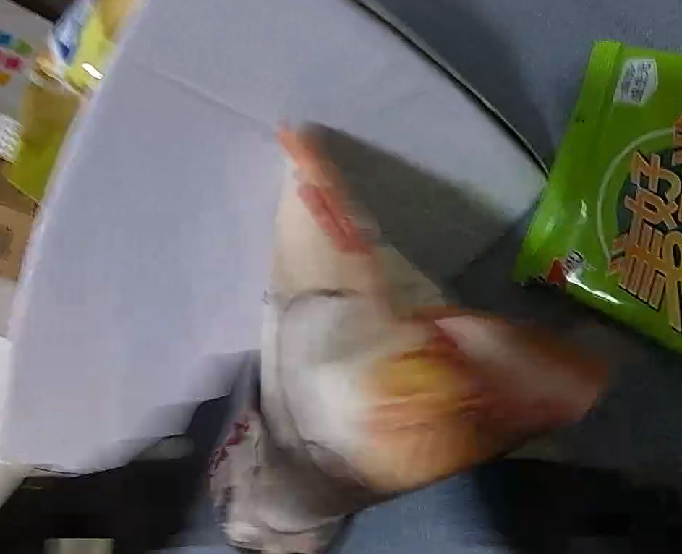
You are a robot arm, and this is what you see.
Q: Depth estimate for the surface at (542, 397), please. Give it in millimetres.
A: 65 millimetres.
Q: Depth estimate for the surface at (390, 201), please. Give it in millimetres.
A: 108 millimetres.
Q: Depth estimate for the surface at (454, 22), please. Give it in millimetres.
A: 174 millimetres.
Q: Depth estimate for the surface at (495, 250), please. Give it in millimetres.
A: 132 millimetres.
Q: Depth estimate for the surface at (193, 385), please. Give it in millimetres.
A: 152 millimetres.
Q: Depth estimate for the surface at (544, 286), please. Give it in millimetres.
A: 117 millimetres.
